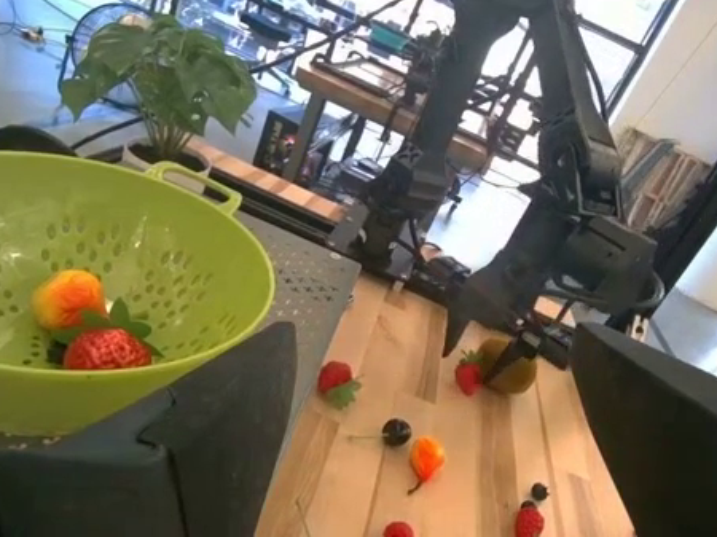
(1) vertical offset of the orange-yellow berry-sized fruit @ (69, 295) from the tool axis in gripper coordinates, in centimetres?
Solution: The up/down offset of the orange-yellow berry-sized fruit @ (69, 295) from the tool axis, in the gripper frame, is 4.0 centimetres down.
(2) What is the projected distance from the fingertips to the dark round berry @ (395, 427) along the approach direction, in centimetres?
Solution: Along where the gripper points, the separation between its tips and the dark round berry @ (395, 427) is 28.4 centimetres.
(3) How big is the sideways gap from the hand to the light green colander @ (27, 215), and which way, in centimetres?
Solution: To be in line with the light green colander @ (27, 215), the fingertips should slide 18.4 centimetres to the left.
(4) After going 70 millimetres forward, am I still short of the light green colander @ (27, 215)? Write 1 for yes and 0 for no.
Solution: 1
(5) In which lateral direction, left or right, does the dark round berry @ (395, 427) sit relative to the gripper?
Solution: For alignment with the dark round berry @ (395, 427), the direction of travel is left.
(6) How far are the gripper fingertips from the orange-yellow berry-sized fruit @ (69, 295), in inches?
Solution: The gap from the gripper tips to the orange-yellow berry-sized fruit @ (69, 295) is around 7.7 inches.
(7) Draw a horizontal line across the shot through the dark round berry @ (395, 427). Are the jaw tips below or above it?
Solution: The jaw tips appear above the dark round berry @ (395, 427) in the shot.
